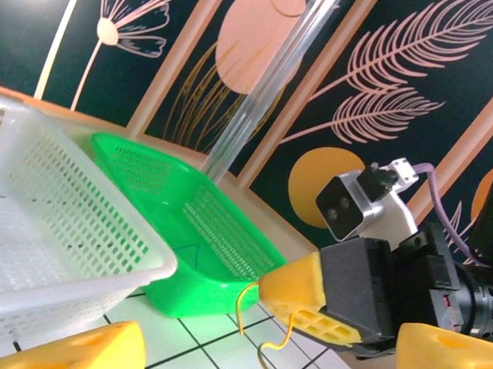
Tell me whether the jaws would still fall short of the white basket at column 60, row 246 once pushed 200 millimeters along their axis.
Yes.
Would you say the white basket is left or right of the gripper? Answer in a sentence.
The side of the gripper that the white basket is on is the left.
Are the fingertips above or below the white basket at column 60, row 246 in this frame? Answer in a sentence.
The fingertips appear below the white basket at column 60, row 246 in the frame.
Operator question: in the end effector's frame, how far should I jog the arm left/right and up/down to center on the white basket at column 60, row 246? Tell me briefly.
Move 252 millimeters to the left and 173 millimeters down.
